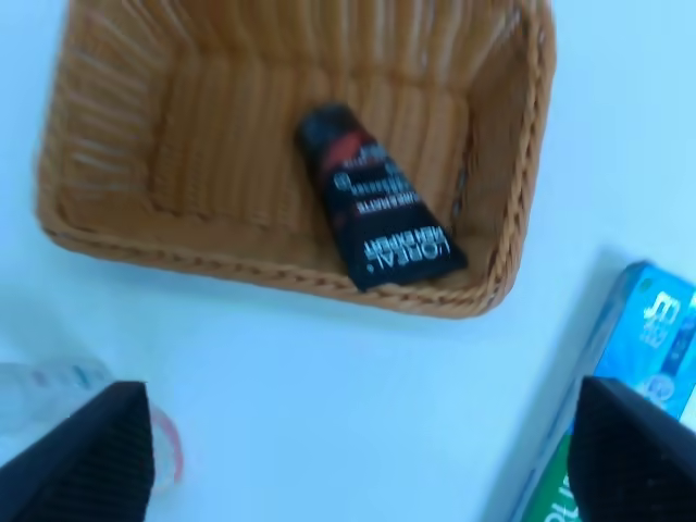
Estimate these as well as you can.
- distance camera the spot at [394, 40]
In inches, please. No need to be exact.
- 16in.
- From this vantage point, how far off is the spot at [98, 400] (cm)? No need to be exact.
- 11cm.
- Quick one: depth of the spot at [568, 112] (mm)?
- 439mm.
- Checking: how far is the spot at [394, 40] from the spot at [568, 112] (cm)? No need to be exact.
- 13cm.
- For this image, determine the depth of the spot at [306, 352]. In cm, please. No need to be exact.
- 45cm.
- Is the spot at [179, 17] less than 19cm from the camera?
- No.
